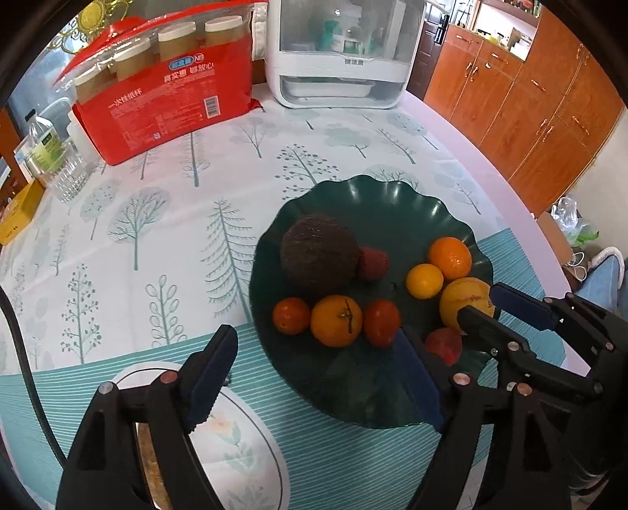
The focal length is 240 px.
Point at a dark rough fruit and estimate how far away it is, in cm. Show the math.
Location: (320, 253)
Edge pixels: (290, 226), (346, 285)
Size in pixels = sqrt((346 - 290)**2 + (285 - 226)**2) = 81 px
True size ~ 6.0 cm
Distance from the camera = focal length * true size / size in pixels = 240 * 6.0 / 81 = 17.8 cm
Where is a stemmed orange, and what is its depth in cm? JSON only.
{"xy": [336, 321], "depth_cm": 16.5}
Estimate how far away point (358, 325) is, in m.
0.170
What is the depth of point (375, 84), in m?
0.338
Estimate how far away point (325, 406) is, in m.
0.148
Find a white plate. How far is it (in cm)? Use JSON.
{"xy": [251, 450], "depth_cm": 14.7}
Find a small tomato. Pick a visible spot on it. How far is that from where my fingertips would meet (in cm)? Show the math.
Where the fingertips would meet: pixel (312, 328), depth ~ 13.1 cm
Small tomato: pixel (291, 316), depth ~ 17.1 cm
Ahead = object depth - fingertip depth = 17.1 - 13.1 = 4.0 cm
Right of the fingertips ~ -1.5 cm
Down from the fingertips ~ 0.1 cm
Total distance = sqrt(ahead**2 + right**2 + down**2) = sqrt(4.0**2 + (-1.5)**2 + 0.1**2) = 4.3 cm
